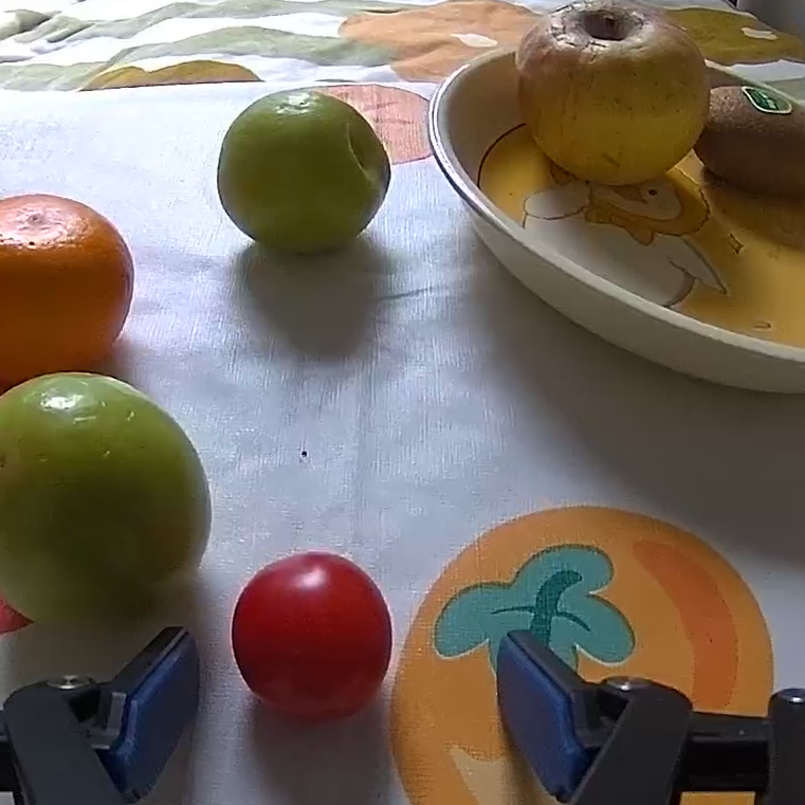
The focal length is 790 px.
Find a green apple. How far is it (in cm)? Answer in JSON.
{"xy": [80, 489], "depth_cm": 13.9}
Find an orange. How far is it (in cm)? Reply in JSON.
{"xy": [28, 288], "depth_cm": 18.8}
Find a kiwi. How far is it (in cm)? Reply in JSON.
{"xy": [763, 145], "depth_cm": 25.3}
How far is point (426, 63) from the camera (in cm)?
73.0
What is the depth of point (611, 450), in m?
0.20
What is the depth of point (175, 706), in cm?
11.7
